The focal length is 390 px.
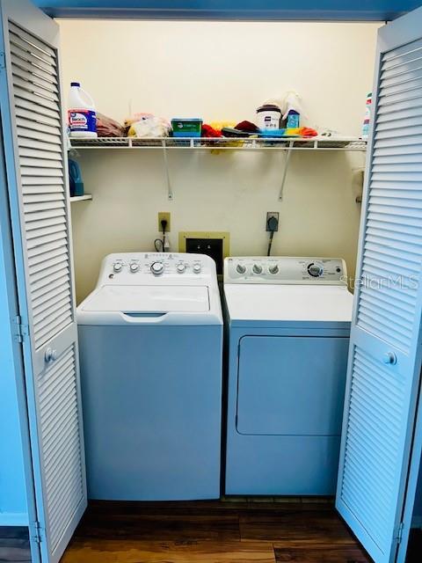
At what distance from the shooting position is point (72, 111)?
74.6 inches

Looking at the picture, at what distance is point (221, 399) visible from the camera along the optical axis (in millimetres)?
1731

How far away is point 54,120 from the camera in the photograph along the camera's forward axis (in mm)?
1341

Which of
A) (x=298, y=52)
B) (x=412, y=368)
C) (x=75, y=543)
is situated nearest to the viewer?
(x=412, y=368)

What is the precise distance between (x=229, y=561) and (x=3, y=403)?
107 centimetres

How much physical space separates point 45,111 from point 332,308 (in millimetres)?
1381

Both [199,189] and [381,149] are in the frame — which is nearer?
[381,149]

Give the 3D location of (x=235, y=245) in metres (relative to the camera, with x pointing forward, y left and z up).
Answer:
(2.34, -0.14, 0.21)

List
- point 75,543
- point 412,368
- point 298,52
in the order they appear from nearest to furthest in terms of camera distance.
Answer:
point 412,368, point 75,543, point 298,52

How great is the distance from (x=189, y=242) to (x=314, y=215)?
755 mm

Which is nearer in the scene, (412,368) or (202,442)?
(412,368)

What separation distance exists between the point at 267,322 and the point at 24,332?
907 mm

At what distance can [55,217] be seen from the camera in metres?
1.38

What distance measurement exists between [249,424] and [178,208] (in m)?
1.25

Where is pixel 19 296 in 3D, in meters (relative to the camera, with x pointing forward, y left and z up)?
(1.17, 0.57, -0.04)

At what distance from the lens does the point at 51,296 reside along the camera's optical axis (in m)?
1.35

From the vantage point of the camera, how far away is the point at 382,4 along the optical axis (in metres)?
1.29

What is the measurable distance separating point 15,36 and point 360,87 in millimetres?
1786

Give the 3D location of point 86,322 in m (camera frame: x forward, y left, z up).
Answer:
(1.59, 0.50, -0.17)

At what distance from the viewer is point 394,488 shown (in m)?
1.35

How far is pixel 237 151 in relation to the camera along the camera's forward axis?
222 centimetres

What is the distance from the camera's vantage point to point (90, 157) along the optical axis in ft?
7.31

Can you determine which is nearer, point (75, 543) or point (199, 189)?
point (75, 543)
